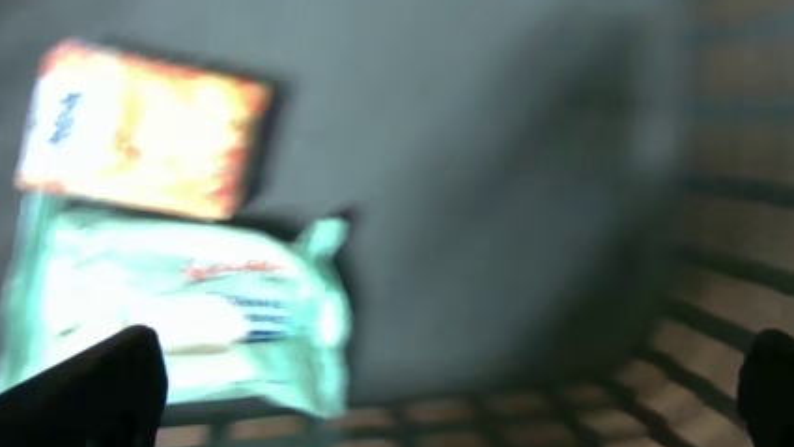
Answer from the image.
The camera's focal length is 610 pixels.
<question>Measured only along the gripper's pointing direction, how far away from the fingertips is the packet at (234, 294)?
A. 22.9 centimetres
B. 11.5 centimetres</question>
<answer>B. 11.5 centimetres</answer>
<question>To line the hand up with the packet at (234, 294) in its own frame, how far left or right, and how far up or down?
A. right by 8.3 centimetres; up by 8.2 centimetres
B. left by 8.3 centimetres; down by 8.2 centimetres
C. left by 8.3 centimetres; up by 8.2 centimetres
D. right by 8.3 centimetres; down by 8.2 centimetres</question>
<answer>B. left by 8.3 centimetres; down by 8.2 centimetres</answer>
